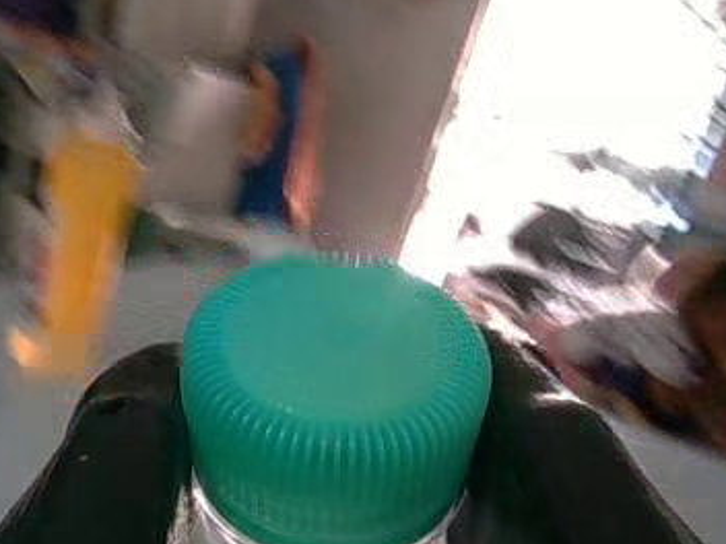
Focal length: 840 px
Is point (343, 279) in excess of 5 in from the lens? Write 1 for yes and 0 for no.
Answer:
0
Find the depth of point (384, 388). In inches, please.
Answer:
Its depth is about 3.1 in.
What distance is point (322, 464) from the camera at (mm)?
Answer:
Close to 72 mm.
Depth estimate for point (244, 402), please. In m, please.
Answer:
I'd say 0.075 m.
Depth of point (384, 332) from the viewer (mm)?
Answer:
Point (384, 332) sits about 85 mm away.
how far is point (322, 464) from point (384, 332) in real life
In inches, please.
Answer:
Estimated: 0.7 in.
